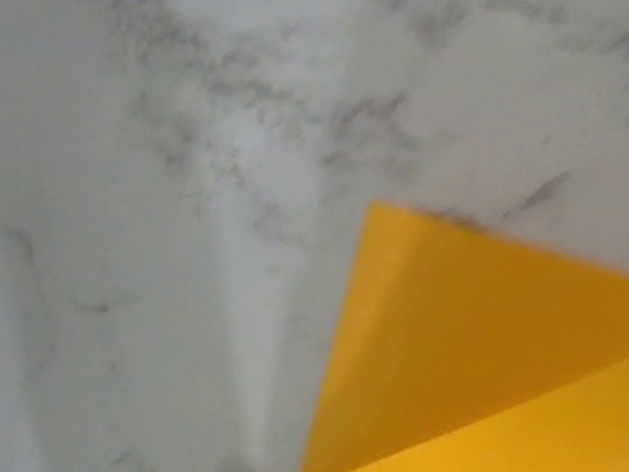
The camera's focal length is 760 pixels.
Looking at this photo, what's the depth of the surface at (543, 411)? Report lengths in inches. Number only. 4.7
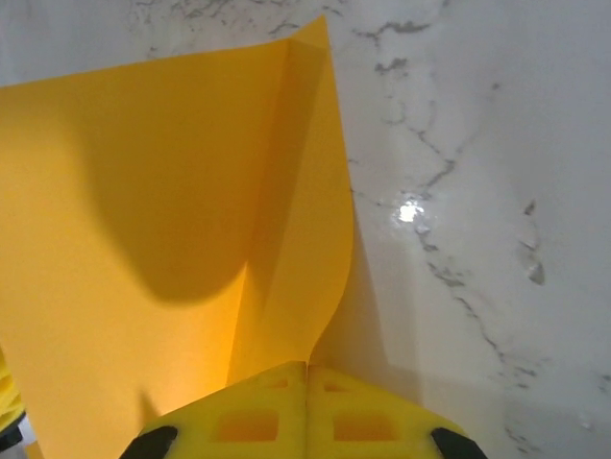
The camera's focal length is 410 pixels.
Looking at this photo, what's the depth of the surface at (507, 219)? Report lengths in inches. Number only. 2.6
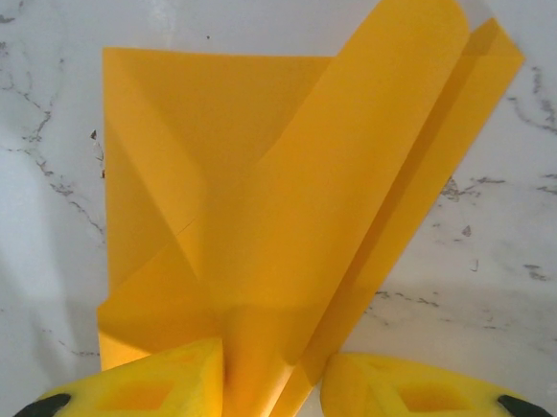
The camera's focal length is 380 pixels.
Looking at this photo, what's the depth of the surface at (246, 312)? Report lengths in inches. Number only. 3.4
